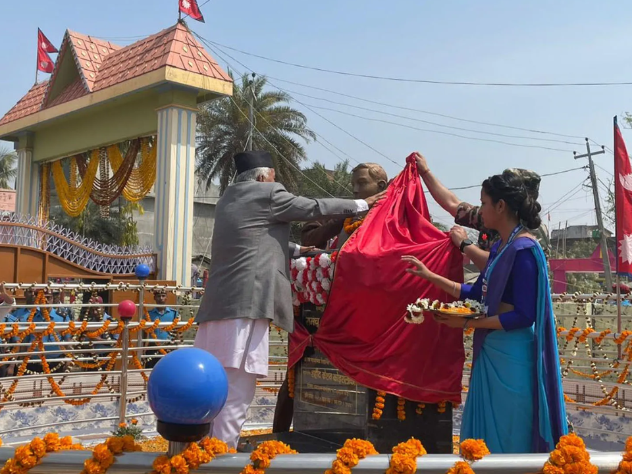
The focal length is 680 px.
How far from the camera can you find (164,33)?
13222 mm

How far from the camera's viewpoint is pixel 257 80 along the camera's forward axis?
26284mm

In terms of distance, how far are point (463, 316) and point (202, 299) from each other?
142 cm

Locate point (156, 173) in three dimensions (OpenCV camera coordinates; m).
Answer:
(-3.05, -1.22, 12.96)

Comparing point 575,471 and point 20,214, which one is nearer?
point 575,471

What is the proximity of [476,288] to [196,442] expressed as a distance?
1.94 meters

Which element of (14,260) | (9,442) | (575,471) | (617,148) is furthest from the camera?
(14,260)

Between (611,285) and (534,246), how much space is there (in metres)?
19.0

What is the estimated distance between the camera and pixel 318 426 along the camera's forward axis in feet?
13.4

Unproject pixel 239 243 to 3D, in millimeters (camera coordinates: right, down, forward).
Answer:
(-394, 32, 3475)

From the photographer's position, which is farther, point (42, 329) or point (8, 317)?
point (8, 317)

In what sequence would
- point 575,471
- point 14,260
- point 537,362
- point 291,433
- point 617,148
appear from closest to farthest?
point 575,471 < point 537,362 < point 291,433 < point 617,148 < point 14,260

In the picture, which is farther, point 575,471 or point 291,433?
point 291,433

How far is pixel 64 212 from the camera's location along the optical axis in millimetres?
27103

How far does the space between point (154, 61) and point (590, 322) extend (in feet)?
28.8

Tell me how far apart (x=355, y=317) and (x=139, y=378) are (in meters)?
4.63

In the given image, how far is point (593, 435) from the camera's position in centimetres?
625

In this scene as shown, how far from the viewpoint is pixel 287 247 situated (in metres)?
3.63

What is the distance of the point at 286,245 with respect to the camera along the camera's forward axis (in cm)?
362

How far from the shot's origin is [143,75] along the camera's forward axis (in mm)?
12550

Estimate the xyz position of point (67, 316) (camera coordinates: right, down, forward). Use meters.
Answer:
(-3.15, 1.01, 8.60)

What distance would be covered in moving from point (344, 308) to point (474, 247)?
796mm

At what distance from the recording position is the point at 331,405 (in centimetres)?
403
